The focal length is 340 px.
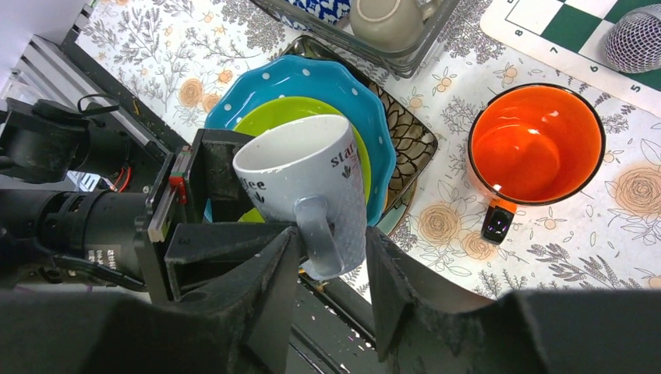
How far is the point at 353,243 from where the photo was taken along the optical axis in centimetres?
19.8

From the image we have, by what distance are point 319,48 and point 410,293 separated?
321mm

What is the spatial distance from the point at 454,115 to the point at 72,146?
41.2 centimetres

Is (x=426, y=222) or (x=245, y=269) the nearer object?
(x=245, y=269)

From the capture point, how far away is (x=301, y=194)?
0.167 meters

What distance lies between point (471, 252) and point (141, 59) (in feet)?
1.676

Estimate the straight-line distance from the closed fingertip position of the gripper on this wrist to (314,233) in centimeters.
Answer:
2.3

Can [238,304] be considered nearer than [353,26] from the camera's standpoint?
Yes

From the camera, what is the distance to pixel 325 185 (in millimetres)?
169

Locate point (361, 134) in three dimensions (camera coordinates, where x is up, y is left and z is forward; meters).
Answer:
(0.051, -0.025, 0.305)

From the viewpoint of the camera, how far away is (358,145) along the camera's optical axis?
0.286 meters

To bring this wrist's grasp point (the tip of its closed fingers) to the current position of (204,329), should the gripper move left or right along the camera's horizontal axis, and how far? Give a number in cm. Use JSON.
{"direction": "left", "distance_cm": 1.7}

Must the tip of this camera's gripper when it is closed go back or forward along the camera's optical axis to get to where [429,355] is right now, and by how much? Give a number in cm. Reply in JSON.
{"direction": "back", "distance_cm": 9.4}

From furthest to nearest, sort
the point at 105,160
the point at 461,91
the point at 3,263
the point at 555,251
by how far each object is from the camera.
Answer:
1. the point at 105,160
2. the point at 461,91
3. the point at 555,251
4. the point at 3,263

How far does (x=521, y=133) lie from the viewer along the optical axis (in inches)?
12.37

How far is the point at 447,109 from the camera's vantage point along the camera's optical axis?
0.344 meters

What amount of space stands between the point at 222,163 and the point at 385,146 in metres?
0.134

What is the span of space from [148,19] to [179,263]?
0.490 metres

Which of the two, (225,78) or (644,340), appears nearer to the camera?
(644,340)

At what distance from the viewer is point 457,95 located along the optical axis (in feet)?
1.125

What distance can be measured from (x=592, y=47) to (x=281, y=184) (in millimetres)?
326

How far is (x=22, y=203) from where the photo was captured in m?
0.188

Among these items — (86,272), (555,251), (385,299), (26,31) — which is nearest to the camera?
(385,299)

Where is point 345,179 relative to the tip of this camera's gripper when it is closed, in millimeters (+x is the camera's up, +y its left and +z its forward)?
(24, -7, 27)

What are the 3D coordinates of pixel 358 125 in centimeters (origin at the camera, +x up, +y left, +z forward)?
(5.9, -2.2, 30.7)

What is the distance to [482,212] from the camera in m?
0.325

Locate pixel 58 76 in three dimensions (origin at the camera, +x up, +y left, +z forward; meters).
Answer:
(0.186, 0.447, 0.542)
